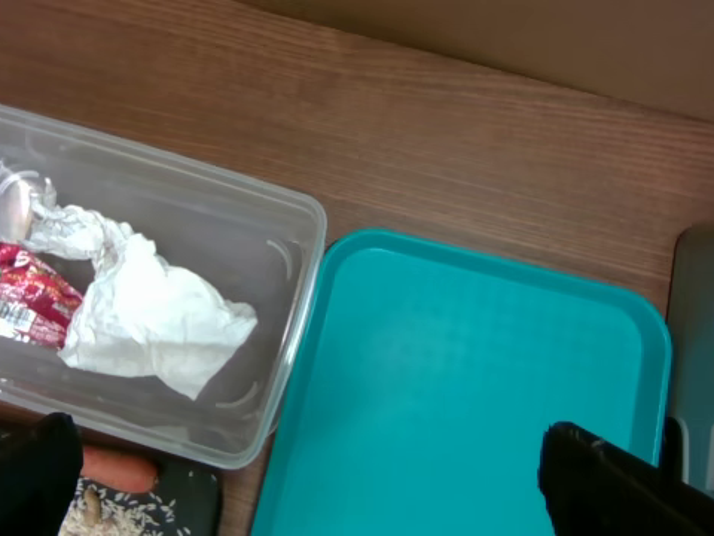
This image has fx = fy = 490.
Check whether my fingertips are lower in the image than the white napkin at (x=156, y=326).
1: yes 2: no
1
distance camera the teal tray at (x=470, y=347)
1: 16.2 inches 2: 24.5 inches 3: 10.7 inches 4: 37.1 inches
1
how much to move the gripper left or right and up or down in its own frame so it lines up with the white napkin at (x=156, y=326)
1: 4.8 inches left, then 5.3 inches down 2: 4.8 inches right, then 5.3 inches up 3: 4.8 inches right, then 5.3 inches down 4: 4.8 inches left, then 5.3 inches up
1
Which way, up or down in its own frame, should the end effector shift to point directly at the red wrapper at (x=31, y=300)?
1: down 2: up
1
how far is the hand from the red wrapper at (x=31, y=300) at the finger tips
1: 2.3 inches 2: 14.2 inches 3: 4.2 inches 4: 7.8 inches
2
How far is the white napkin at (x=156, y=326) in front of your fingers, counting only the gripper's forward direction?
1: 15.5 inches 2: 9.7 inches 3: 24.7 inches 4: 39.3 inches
2
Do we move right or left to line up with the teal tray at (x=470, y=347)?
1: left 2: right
2
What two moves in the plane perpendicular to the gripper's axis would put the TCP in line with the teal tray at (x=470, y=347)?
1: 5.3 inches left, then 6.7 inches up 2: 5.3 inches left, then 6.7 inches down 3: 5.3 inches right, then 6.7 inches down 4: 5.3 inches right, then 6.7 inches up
3
